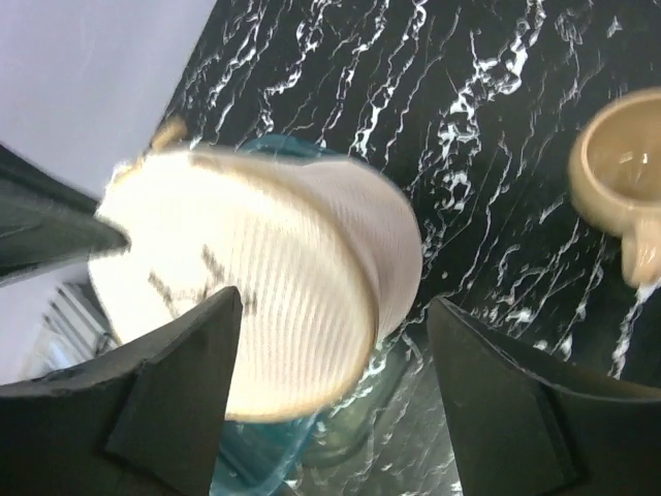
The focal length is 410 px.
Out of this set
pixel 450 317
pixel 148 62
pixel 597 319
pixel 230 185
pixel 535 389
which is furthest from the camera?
pixel 148 62

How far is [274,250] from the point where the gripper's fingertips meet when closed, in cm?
4.2

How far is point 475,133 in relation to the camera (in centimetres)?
42.4

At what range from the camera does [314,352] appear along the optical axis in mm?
200

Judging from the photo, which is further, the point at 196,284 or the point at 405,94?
the point at 405,94

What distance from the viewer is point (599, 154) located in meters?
0.314

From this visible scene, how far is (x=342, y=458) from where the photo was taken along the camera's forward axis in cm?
43.0

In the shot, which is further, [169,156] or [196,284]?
[196,284]

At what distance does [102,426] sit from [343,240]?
124 millimetres

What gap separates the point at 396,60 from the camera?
19.18 inches

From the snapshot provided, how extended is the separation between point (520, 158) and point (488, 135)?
4.2cm

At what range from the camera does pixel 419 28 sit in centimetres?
47.9

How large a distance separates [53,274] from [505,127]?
0.787 metres

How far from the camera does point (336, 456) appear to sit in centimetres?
43.3

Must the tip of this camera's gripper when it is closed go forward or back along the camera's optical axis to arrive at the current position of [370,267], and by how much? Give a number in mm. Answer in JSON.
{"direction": "forward", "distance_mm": 42}

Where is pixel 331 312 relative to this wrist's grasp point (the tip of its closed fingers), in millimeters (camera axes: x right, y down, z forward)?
(0, 8, 38)

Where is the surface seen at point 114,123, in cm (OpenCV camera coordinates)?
(-38.1, -22.3, 69.2)

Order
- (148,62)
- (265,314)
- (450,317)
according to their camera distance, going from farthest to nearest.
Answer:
(148,62), (265,314), (450,317)

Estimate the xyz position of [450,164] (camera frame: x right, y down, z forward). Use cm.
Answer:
(12.4, -9.3, 43.0)

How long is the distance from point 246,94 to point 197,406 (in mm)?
578

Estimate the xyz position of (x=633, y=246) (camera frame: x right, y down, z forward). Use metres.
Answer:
(0.212, -0.004, 0.284)

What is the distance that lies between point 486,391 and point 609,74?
16.10 inches

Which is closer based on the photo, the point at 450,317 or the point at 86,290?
the point at 450,317

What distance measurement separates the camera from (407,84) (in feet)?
1.555

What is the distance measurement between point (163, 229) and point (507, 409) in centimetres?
16.3

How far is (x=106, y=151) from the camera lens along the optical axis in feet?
2.307

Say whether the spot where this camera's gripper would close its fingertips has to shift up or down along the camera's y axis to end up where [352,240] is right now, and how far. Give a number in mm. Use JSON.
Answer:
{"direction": "up", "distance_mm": 25}
